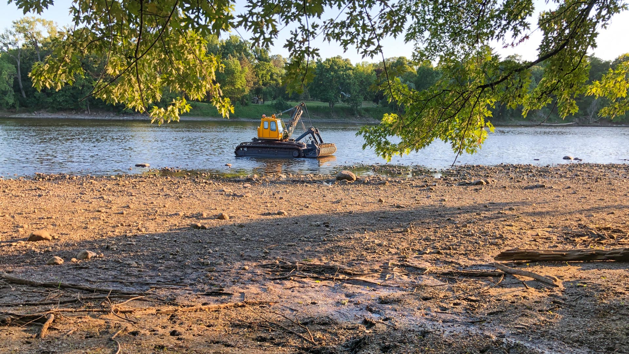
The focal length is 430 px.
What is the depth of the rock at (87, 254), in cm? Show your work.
Endpoints: (76, 256), (96, 253)
Real size: about 29.1 cm
Size in pixels = sqrt((96 - 76)^2 + (256 - 253)^2) = 20 px
Distance from the camera = focal length * real size / size in pixels = 430 * 29.1 / 20 = 625.6 cm
